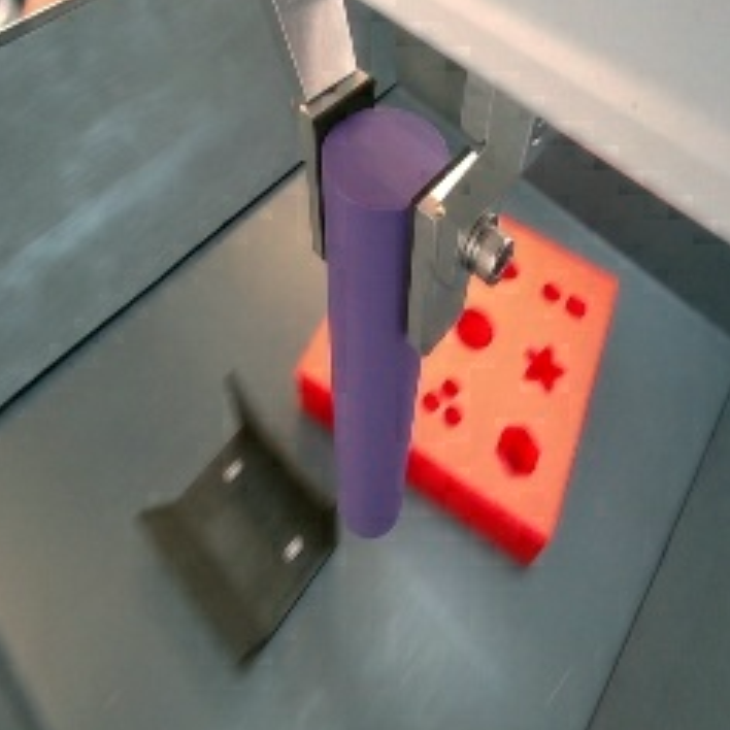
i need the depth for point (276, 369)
18.8 inches
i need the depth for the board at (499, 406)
16.3 inches
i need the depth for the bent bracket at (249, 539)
15.7 inches
